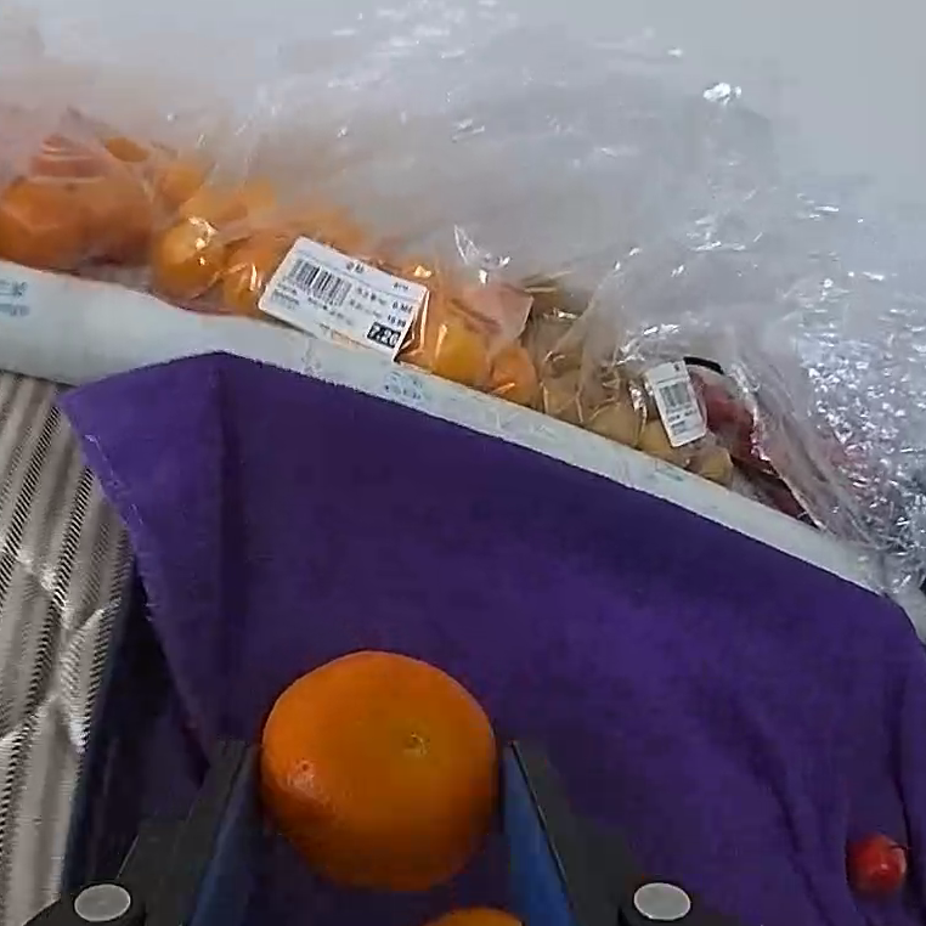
Looking from the camera, on which side of the small red fruit seen at (874, 859) would you fail to find the orange seen at (380, 755), right or left?
right
Does nudging the orange seen at (380, 755) toward the left edge of the picture mean closing in on the small red fruit seen at (874, 859) sideways?
no
Sorting items by how far they are from the camera, farthest first, does the orange seen at (380, 755) come after the small red fruit seen at (874, 859)?
yes
